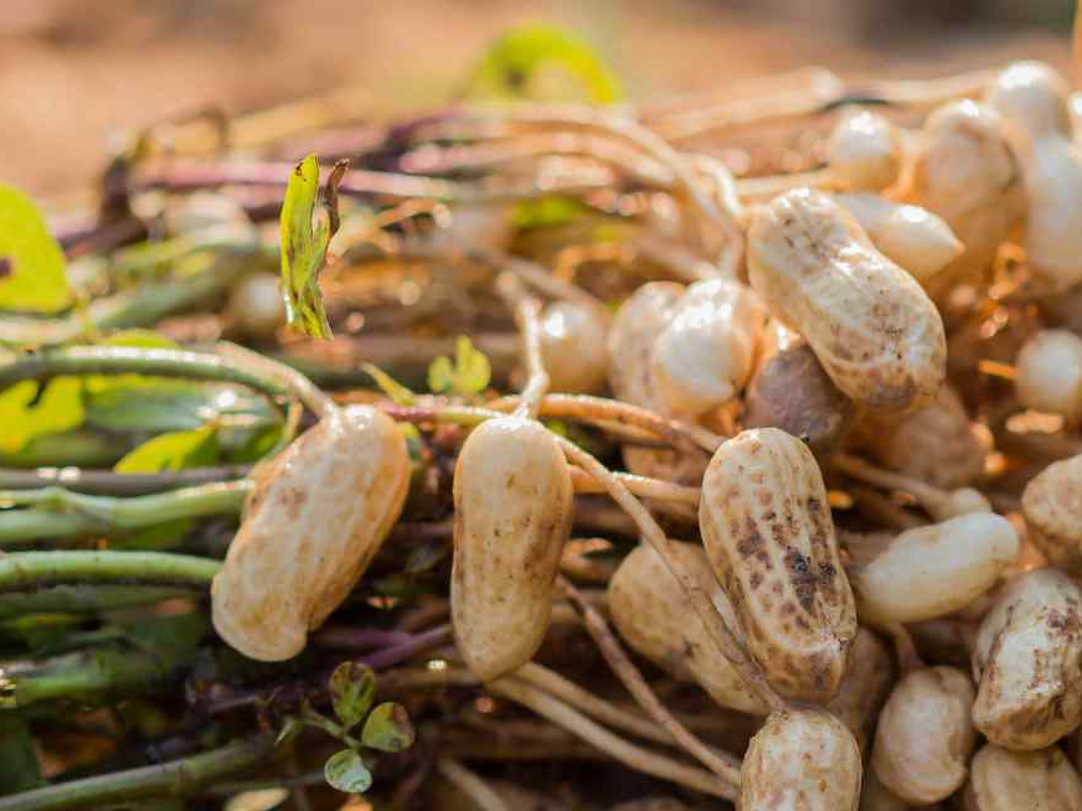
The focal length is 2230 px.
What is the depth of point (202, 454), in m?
0.34
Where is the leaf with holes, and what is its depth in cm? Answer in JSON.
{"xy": [4, 251], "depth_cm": 36.7}
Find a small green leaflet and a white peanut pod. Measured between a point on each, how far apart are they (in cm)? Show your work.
Small green leaflet: at (308, 244), depth: about 30.4 cm
White peanut pod: at (779, 561), depth: about 28.8 cm
Gap across the image: about 7.6 cm
Depth gap = 30.4 - 28.8 = 1.6 cm
Total distance = sqrt(gap across the image^2 + depth gap^2) = sqrt(7.6^2 + 1.6^2) = 7.8 cm
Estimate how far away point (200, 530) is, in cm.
33.9
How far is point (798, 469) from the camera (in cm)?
29.2
